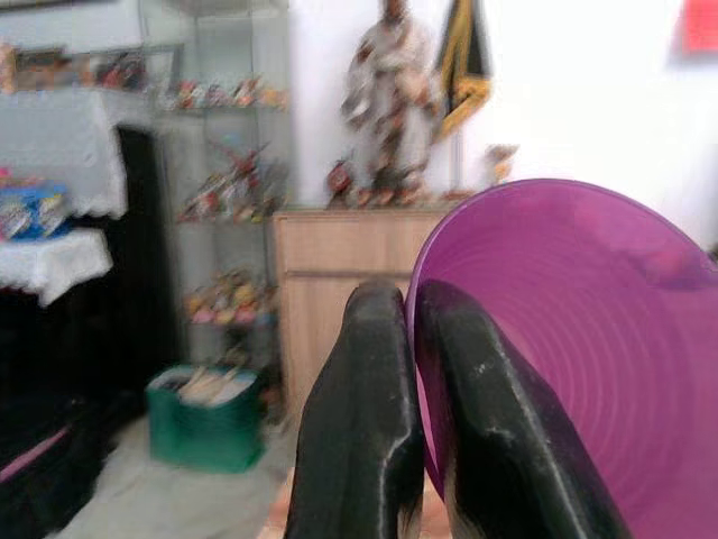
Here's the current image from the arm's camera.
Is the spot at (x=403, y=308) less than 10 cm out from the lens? yes
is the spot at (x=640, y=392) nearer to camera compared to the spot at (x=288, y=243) yes
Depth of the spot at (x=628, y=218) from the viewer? 10.6 cm
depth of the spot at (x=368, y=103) 130.5 cm
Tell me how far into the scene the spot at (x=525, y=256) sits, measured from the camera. 13.4 cm
